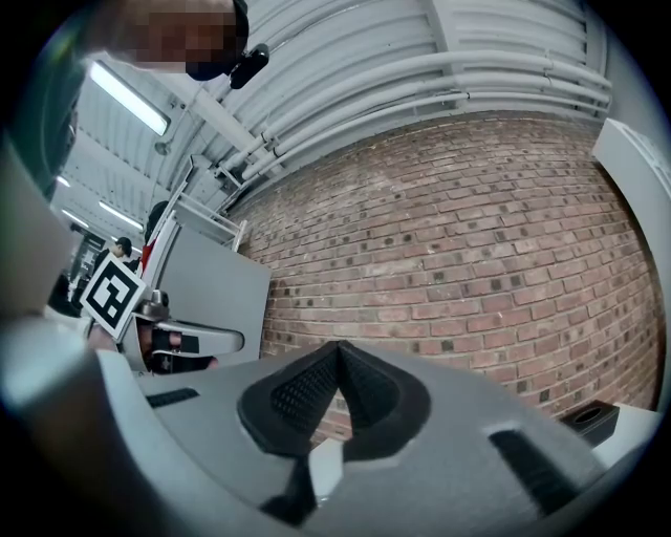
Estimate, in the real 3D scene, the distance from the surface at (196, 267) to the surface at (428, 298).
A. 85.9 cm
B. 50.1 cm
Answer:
A.
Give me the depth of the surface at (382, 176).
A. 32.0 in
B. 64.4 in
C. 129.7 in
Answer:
A.
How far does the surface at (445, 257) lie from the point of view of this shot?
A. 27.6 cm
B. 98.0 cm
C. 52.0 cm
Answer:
C.
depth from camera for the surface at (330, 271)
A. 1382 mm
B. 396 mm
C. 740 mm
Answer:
C.
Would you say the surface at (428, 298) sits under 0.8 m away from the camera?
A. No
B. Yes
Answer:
B.
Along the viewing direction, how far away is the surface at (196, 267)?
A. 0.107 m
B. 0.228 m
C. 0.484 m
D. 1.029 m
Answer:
C.
